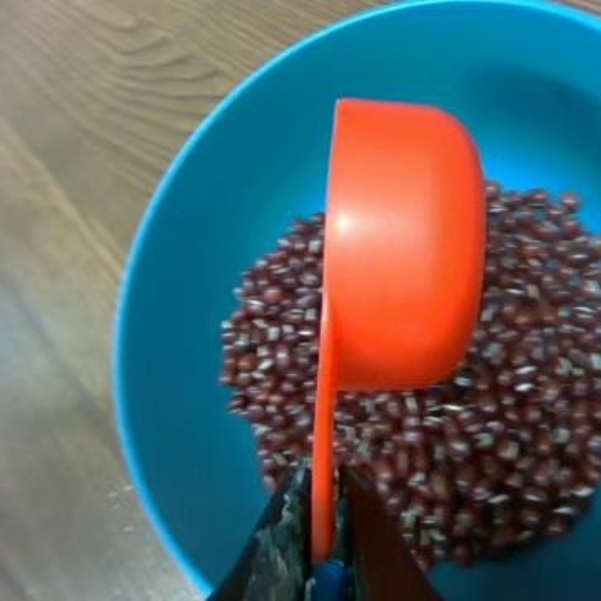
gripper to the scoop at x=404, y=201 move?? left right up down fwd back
Right by 1.1 centimeters, up by 4.7 centimeters, forward by 2.1 centimeters
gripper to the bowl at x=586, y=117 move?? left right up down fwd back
Right by 6.7 centimeters, up by 5.5 centimeters, forward by 8.4 centimeters
